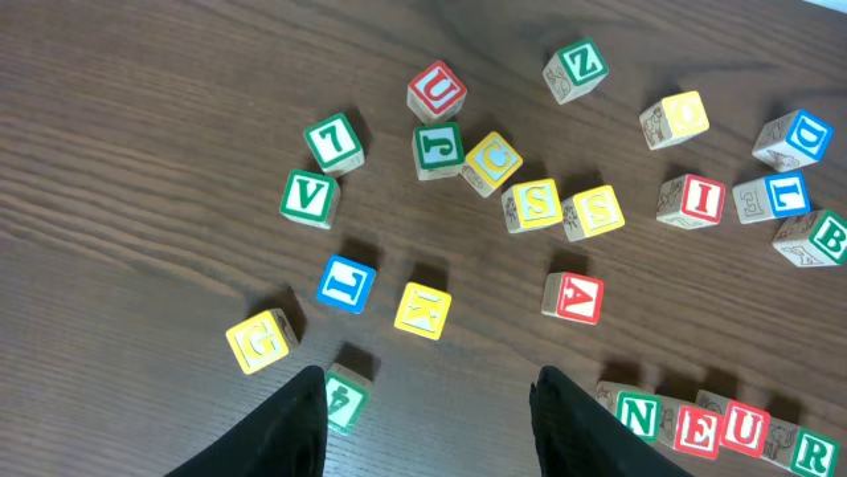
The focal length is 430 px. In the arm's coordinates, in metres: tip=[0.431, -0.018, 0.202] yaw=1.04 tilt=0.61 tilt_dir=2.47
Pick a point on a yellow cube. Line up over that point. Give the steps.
Yellow cube: at (425, 304)
Spot straight below the gripper: (394, 329)
Gap right in the image ~ 0.019 m
Gap up in the image ~ 0.018 m
Image right, in the arm's axes = (cos(yaw), sin(yaw)) = (cos(1.04), sin(1.04)) = (0.506, 0.862)
Image up, in the arm's axes = (-sin(yaw), cos(yaw)) = (-0.862, 0.506)
Move = gap right * image right + gap up * image up = 0.019 * (0.506, 0.862) + 0.018 * (-0.862, 0.506) = (-0.006, 0.025) m
New position = tip + move = (0.431, -0.018) + (-0.006, 0.025) = (0.425, 0.007) m
Length of the move = sqrt((-0.006)**2 + 0.025**2) = 0.026 m
Lined up before the move (within 0.02 m)? 0.026 >= 0.02, so no
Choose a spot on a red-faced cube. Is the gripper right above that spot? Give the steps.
Red-faced cube: at (437, 93)
Spot straight below the gripper: (394, 329)
Gap right in the image ~ 0.025 m
Gap up in the image ~ 0.159 m
Image right, in the arm's axes = (cos(yaw), sin(yaw)) = (cos(1.04), sin(1.04)) = (0.506, 0.862)
Image up, in the arm's axes = (-sin(yaw), cos(yaw)) = (-0.862, 0.506)
Move = gap right * image right + gap up * image up = 0.025 * (0.506, 0.862) + 0.159 * (-0.862, 0.506) = (-0.124, 0.102) m
New position = tip + move = (0.431, -0.018) + (-0.124, 0.102) = (0.307, 0.084) m
Length of the move = sqrt((-0.124)**2 + 0.102**2) = 0.161 m
Lined up (within 0.02 m)? 0.161 >= 0.02, so no
